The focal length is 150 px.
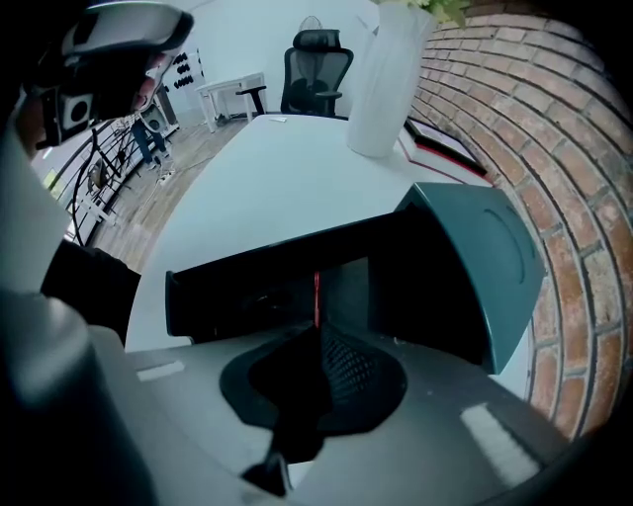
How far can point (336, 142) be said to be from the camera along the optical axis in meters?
0.239

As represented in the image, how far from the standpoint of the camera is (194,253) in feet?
0.439

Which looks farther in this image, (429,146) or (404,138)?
(404,138)

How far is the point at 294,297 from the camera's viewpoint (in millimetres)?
130

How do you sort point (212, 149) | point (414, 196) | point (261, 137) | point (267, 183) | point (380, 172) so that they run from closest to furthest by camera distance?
1. point (414, 196)
2. point (267, 183)
3. point (380, 172)
4. point (261, 137)
5. point (212, 149)

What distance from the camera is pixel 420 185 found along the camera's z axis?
10.0 cm

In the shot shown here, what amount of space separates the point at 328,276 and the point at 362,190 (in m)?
0.126

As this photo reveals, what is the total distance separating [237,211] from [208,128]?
3.316 m

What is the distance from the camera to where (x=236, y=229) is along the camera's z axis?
0.149 m

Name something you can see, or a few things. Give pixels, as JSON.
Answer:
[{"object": "lid", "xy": [476, 251]}]

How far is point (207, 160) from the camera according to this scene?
1385 millimetres

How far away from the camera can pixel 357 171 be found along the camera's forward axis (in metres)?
0.205

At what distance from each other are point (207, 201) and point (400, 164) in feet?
1.028

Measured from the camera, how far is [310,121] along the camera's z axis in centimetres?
28.2

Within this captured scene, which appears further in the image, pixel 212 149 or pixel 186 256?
pixel 212 149

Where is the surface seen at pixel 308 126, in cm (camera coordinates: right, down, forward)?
(-2.7, -27.1, 26.7)

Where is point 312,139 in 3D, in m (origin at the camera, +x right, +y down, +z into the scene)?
(-0.015, -0.205, 0.238)

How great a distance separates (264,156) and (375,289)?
0.806 feet
